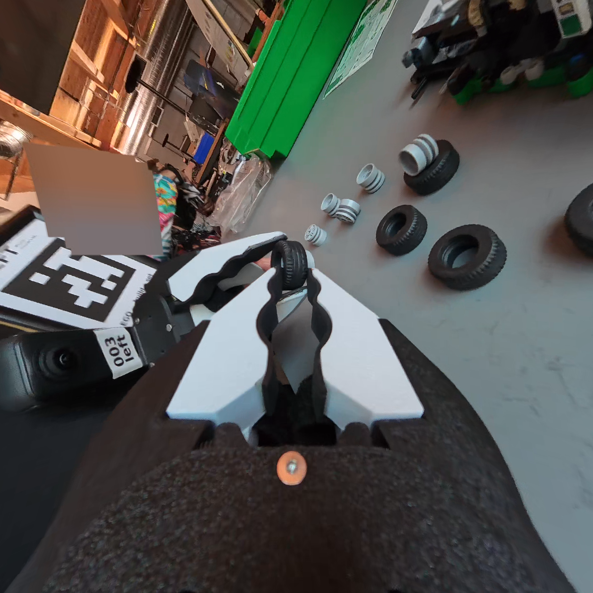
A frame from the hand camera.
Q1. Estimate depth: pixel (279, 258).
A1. It's about 15.4 cm away.

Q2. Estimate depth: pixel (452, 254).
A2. It's about 12.8 cm away.

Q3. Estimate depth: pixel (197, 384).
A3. It's about 7.1 cm away.

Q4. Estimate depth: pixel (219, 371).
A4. It's about 7.5 cm away.

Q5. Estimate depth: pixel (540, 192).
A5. It's about 11.1 cm away.

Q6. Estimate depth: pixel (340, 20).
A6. It's about 39.5 cm away.

